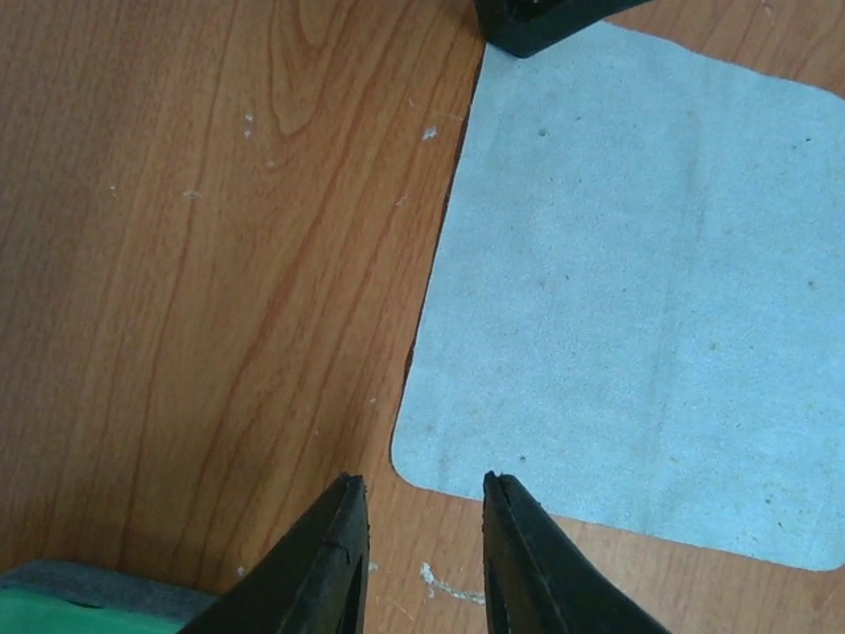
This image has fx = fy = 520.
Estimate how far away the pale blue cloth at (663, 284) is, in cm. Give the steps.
Real size ≈ 14.0 cm
Edge pixels: (613, 526), (711, 59)
Size in the image = √((711 − 613)² + (526 − 59)²) = 477 px
Distance from the camera = focal length × real size / size in the image = 520 × 14.0 / 477 = 15.3 cm
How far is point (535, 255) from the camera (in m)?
0.142
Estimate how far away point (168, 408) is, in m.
0.127
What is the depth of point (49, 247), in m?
0.126
